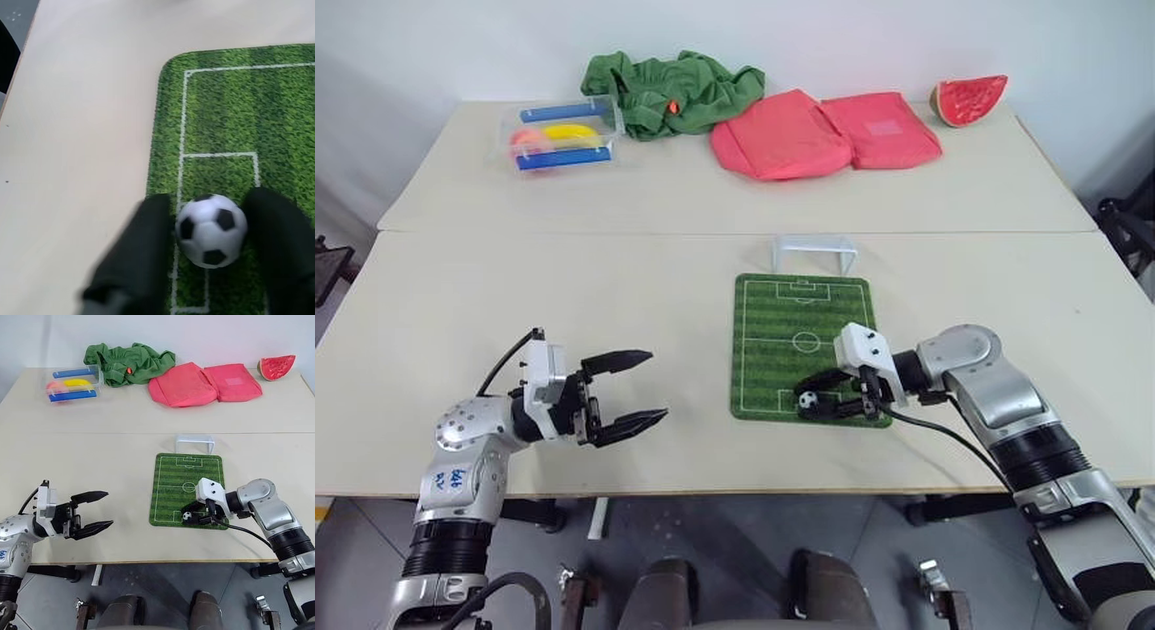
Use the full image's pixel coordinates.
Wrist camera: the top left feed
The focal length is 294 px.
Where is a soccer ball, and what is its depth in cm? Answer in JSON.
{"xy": [212, 229], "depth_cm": 8.0}
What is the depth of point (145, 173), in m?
0.116
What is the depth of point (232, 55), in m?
0.136
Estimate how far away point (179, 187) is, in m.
0.109
